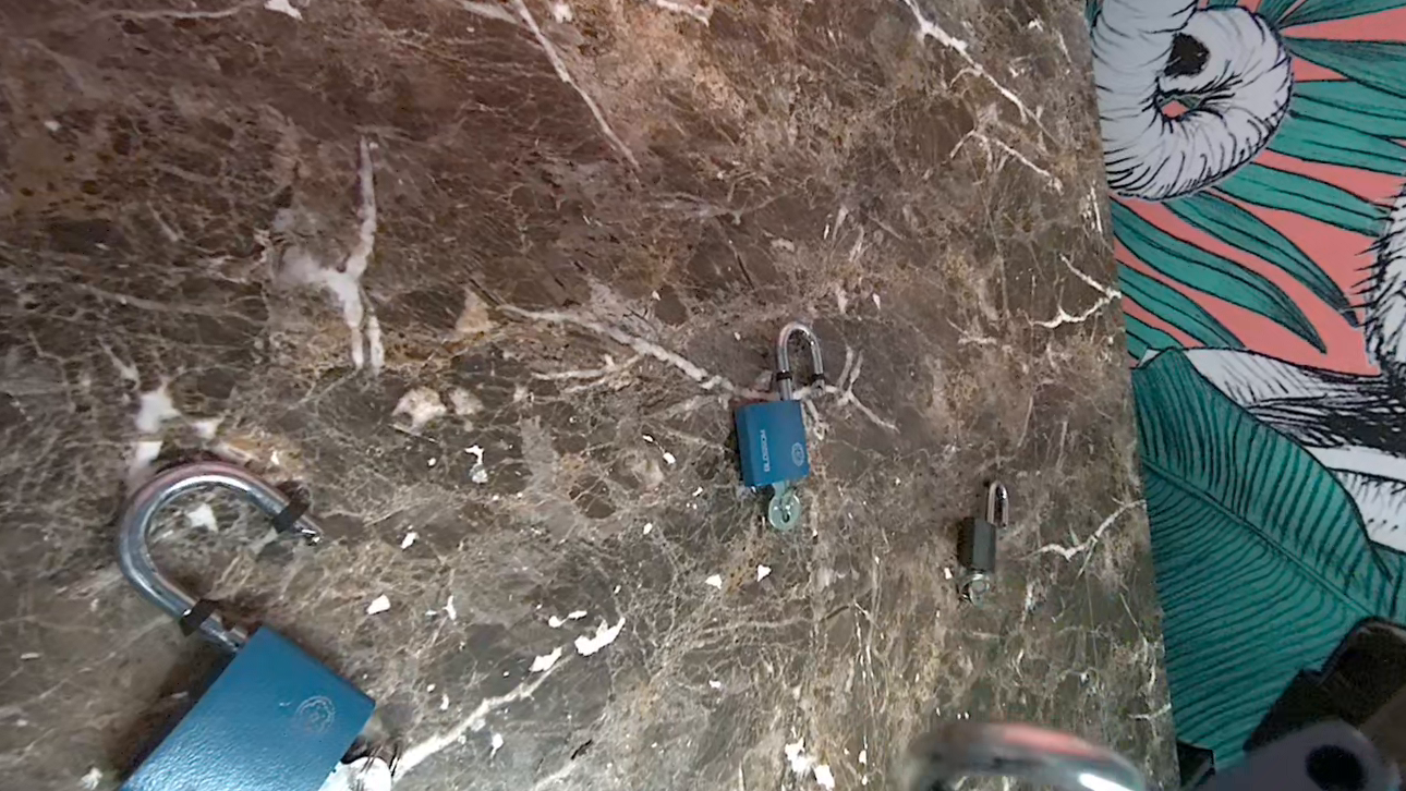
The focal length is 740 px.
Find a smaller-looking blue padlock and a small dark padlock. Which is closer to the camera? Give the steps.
Smaller-looking blue padlock: pixel (772, 424), depth ≈ 33.3 cm
Small dark padlock: pixel (976, 533), depth ≈ 44.5 cm
Depths: 33.3 < 44.5
Closer: smaller-looking blue padlock
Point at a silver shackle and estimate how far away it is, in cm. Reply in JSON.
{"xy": [183, 478], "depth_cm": 19.4}
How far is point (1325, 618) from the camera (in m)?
0.626
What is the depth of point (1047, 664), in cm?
50.8
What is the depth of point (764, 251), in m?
0.362
